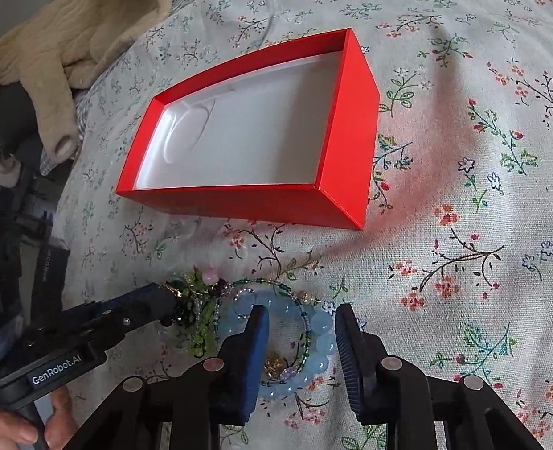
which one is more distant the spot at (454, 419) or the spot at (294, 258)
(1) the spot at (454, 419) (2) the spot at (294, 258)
(2) the spot at (294, 258)
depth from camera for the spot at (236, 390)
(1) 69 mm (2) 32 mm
(1) 69 mm
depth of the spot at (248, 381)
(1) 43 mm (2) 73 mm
(2) 73 mm
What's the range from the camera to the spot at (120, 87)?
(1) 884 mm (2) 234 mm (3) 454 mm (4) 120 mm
(3) 454 mm
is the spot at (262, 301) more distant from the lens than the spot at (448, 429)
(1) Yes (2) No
(1) Yes
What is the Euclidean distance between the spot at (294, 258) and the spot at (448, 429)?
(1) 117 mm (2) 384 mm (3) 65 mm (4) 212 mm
(1) 117 mm
